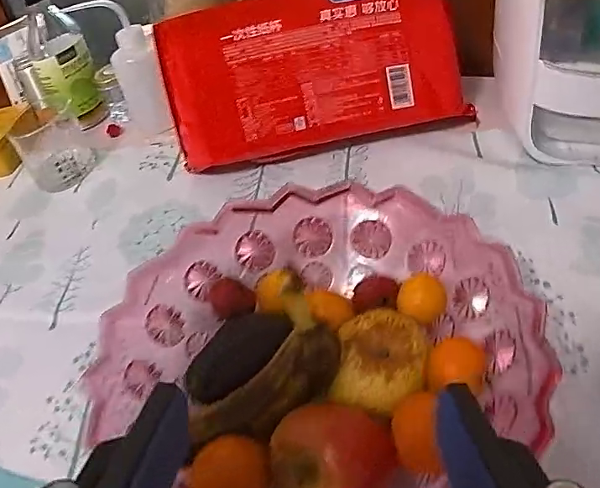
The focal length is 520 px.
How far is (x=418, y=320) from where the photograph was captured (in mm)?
312

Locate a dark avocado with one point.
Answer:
(238, 352)

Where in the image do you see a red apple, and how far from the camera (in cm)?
[329, 456], 23.4 cm

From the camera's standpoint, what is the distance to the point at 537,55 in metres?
0.37

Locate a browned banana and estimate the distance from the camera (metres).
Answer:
(274, 390), 0.271 metres

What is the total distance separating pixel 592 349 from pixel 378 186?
238mm

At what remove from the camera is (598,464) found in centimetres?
26.7

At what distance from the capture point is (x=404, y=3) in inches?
17.03

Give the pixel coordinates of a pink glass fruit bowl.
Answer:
(159,343)

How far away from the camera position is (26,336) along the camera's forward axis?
1.336 feet

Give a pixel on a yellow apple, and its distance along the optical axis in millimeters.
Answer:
[383,356], 283 millimeters

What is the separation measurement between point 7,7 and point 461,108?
2.132 feet

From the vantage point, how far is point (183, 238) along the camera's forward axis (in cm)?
36.2

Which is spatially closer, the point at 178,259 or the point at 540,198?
the point at 178,259

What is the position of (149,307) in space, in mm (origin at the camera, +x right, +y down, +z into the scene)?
(-103, 43, 339)

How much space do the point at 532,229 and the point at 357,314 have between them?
183 millimetres

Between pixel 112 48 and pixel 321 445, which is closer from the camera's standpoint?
pixel 321 445

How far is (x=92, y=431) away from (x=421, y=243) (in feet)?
0.81

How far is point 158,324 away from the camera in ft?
1.11

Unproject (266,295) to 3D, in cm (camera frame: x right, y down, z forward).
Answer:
(-2.3, 3.4, 34.4)

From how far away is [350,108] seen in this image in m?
0.47

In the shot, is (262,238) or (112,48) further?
(112,48)
